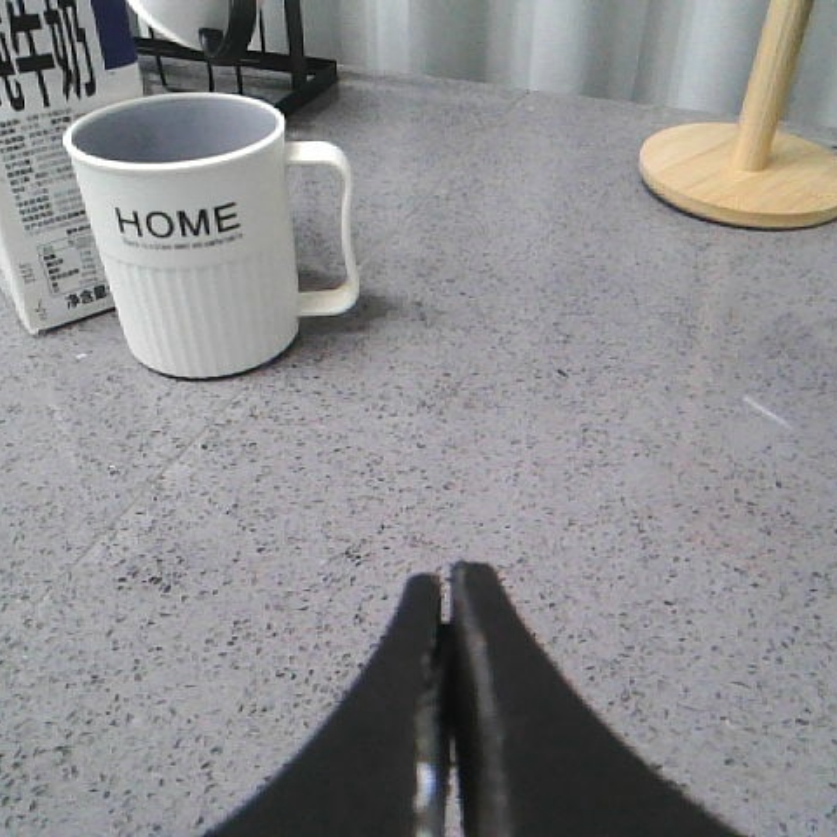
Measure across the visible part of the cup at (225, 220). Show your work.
Physical span ≈ 11.4 cm
Edge pixels: (185, 92), (270, 360)
Span in the image = √((270 - 185)² + (360 - 92)²) = 281 px
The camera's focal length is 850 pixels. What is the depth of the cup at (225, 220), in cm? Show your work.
Depth = focal length · physical span / span in the image = 850 · 11.4 / 281 = 34.5 cm
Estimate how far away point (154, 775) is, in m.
0.222
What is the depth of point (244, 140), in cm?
35.0
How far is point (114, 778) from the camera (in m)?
0.221
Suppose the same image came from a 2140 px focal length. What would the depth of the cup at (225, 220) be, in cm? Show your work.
Depth = focal length · physical span / span in the image = 2140 · 11.4 / 281 = 86.8 cm
